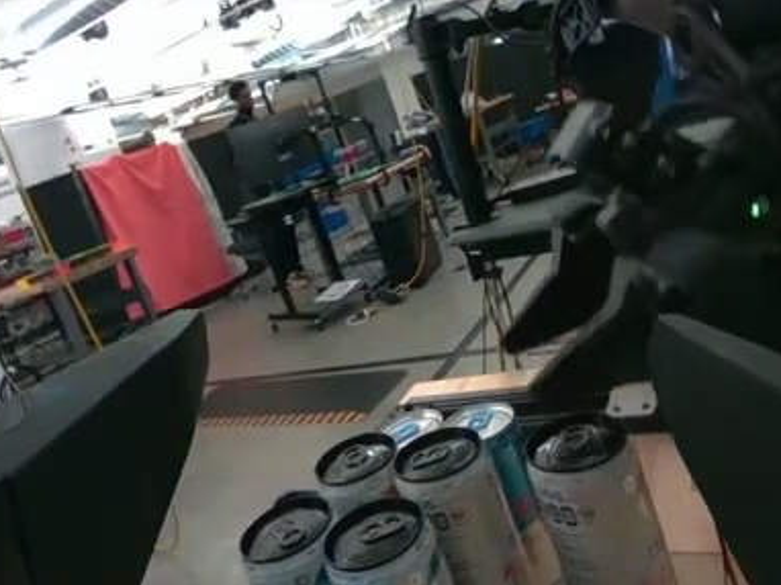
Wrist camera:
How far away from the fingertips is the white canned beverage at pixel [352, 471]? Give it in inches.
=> Roughly 12.7 in
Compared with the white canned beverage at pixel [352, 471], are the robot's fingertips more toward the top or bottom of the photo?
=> Top
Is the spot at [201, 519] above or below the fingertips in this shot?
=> Below
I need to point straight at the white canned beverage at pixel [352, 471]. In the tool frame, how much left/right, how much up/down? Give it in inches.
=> Left by 0.8 in, down by 8.8 in
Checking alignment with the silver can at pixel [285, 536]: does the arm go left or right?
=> Left
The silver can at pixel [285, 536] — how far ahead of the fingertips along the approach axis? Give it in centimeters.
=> Roughly 18.0 cm
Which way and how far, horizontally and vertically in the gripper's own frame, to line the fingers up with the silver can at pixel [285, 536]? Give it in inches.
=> Left by 2.2 in, down by 8.8 in
